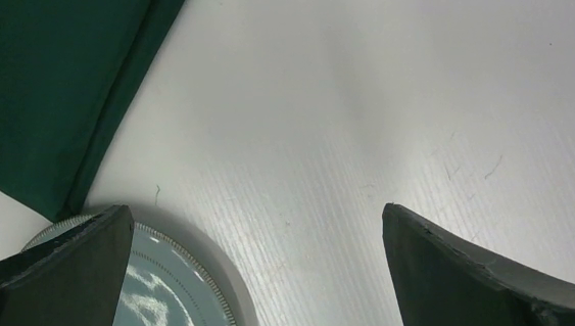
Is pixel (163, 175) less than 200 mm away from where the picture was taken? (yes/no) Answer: no
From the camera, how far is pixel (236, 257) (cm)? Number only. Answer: 33.4
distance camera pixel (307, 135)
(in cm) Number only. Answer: 31.8
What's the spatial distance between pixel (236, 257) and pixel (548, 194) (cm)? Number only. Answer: 21.7
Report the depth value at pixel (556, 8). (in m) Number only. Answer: 0.285
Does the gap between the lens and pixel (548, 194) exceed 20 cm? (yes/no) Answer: yes
